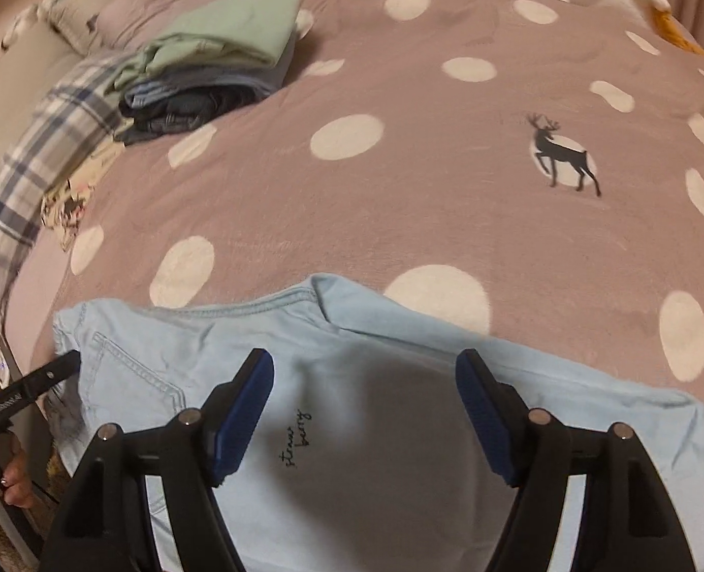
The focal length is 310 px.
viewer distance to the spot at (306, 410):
6.2 inches
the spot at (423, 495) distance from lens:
5.0 inches
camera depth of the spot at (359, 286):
6.7 inches
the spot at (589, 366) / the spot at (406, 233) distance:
5.8 inches
